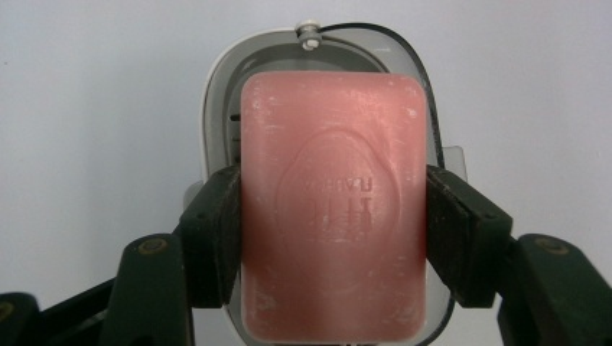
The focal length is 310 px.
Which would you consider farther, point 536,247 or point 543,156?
point 543,156

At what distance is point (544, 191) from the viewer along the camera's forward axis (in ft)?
0.55

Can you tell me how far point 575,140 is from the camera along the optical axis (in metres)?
0.17

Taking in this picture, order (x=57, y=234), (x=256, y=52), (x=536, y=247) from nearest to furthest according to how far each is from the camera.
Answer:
(x=536, y=247) < (x=256, y=52) < (x=57, y=234)

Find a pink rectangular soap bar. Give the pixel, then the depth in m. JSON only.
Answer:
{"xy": [332, 209], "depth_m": 0.082}

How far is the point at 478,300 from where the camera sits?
0.234 feet

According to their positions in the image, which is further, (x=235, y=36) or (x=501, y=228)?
(x=235, y=36)

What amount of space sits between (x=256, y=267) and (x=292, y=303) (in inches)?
0.53

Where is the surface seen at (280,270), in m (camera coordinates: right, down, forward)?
(-0.007, 0.026, 0.083)

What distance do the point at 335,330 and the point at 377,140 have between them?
0.05 m

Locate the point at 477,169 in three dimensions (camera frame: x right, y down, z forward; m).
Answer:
(0.092, -0.002, 0.167)

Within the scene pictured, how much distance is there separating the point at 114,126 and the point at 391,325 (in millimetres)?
157

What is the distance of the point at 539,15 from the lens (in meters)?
0.17

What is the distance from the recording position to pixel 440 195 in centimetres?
8.0

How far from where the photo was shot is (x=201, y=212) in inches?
2.69

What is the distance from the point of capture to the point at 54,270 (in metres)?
0.15

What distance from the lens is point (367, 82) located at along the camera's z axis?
0.274 feet
